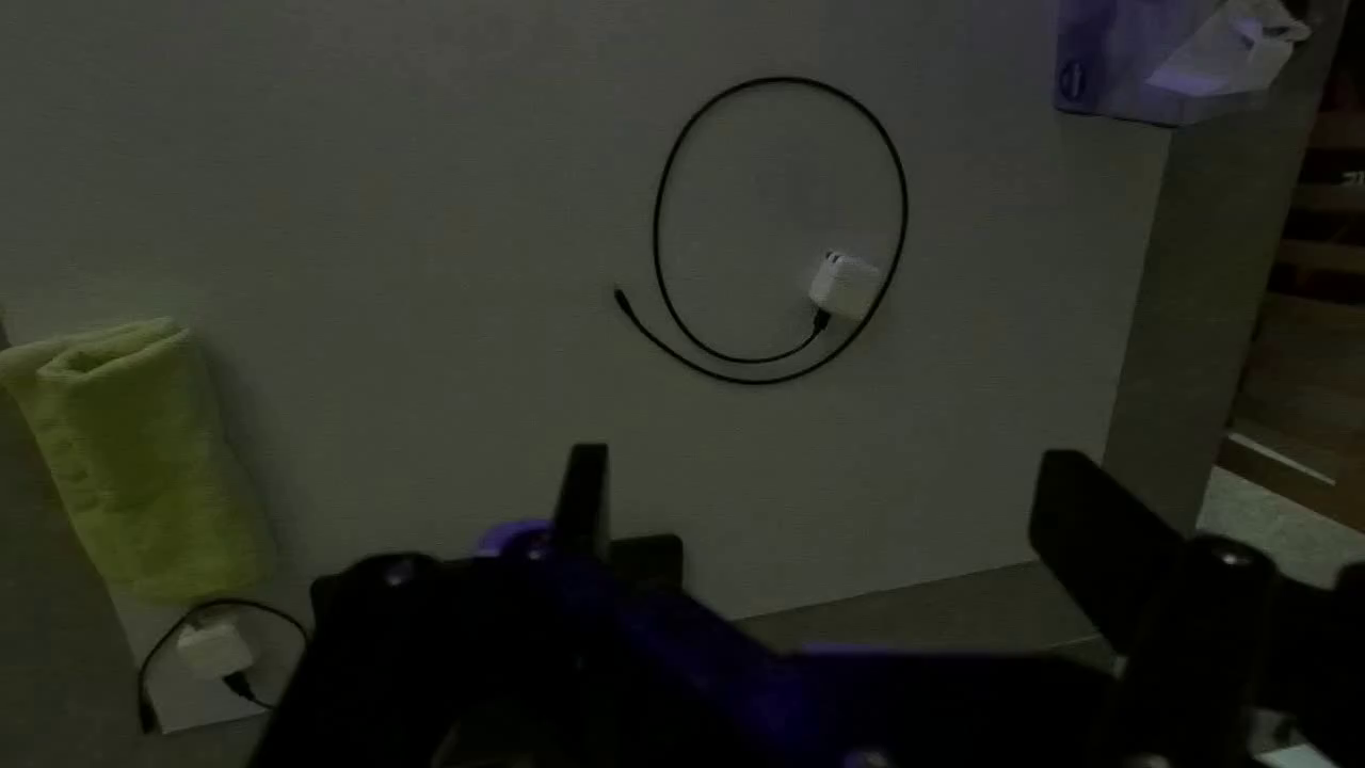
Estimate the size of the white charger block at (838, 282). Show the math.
Real span ~ 5.3 cm
Endpoints: (817, 272), (874, 300)
Span in the image = sqrt((874 - 817)**2 + (300 - 272)**2) = 64 px
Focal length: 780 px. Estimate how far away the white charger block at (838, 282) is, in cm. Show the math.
Depth = focal length * real span / span in the image = 780 * 5.3 / 64 = 64.6 cm
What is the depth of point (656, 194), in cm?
58.8
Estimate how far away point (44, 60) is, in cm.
46.7
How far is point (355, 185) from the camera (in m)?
0.535
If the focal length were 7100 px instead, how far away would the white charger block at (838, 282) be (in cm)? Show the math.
Depth = focal length * real span / span in the image = 7100 * 5.3 / 64 = 588.0 cm
